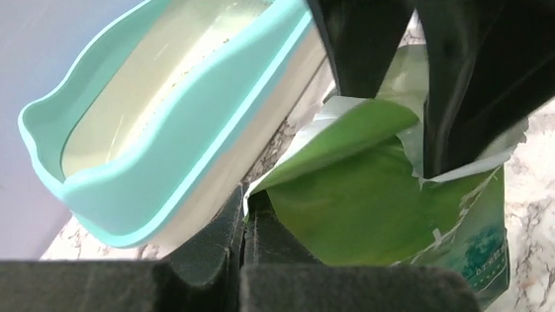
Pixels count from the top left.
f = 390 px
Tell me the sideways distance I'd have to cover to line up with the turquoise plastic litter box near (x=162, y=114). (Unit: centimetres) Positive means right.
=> -10.4
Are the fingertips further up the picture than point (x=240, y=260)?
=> yes
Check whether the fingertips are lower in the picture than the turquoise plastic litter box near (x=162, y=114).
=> yes
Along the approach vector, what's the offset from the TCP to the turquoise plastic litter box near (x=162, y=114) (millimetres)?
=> 207
